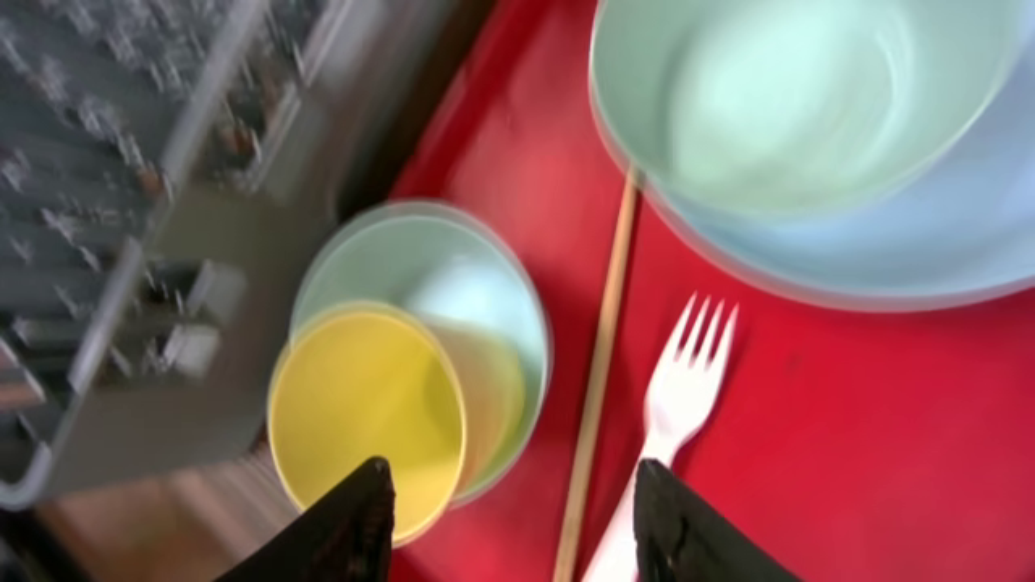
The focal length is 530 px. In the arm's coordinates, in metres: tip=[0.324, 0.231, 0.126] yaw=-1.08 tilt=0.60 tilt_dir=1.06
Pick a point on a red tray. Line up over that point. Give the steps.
Red tray: pixel (861, 455)
Where the gripper would land: (622, 393)
Gap right in the picture ≈ 0.086 m
Gap up in the picture ≈ -0.018 m
Picture right, in the arm's axes = (cos(yaw), sin(yaw)) = (cos(-1.08), sin(-1.08)) = (0.471, -0.882)
Picture up, in the arm's axes = (-sin(yaw), cos(yaw)) = (0.882, 0.471)
Move = gap right · picture right + gap up · picture up = 0.086 · (0.471, -0.882) + (-0.018) · (0.882, 0.471) = (0.025, -0.084) m
Target = tip + move = (0.324, 0.231) + (0.025, -0.084) = (0.349, 0.147) m
Distance to move = √(0.025² + (-0.084)²) = 0.088 m
Lined up before moving (within 0.02 m)? 0.088 ≥ 0.02, so no
